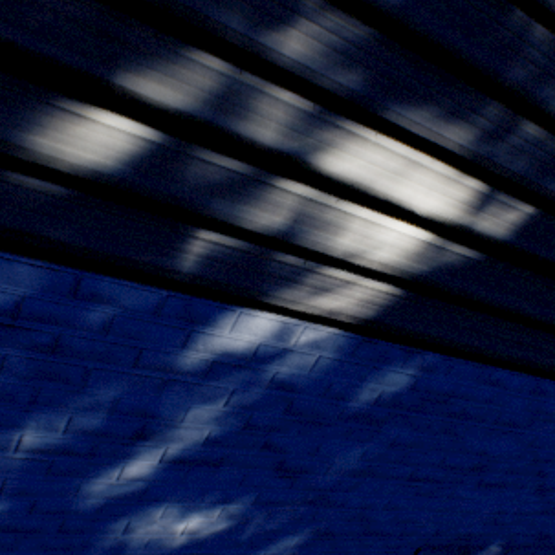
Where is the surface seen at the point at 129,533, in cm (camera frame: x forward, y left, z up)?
(177, 44, -77)

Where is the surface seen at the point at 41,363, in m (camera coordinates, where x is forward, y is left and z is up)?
(1.33, 0.52, -0.19)

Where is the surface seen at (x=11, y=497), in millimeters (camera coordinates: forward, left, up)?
(1546, 681, -569)

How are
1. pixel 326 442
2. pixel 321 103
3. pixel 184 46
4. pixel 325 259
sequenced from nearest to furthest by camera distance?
pixel 184 46, pixel 321 103, pixel 325 259, pixel 326 442

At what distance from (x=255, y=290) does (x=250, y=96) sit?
45cm

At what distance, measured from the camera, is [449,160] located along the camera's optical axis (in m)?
1.32

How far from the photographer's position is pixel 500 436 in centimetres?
206

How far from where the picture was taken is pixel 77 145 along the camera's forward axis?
1089mm

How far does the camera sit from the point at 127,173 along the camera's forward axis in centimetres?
114

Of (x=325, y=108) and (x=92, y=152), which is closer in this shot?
(x=92, y=152)

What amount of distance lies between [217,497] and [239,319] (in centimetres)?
69

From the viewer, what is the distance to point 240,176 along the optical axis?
3.96 ft

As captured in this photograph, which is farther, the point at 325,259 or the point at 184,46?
the point at 325,259

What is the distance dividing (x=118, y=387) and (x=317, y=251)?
582 mm

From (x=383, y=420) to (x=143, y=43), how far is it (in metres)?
1.28

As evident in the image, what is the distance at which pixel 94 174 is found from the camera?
1.13 meters

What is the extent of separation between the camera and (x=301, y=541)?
81.7 inches

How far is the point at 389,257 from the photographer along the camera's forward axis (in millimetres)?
1438

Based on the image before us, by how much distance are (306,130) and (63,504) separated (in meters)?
1.19

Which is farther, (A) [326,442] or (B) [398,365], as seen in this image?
(A) [326,442]

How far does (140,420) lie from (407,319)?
753 millimetres

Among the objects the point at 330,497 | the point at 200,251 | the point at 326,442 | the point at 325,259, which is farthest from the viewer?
the point at 330,497

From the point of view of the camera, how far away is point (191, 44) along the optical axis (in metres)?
1.04
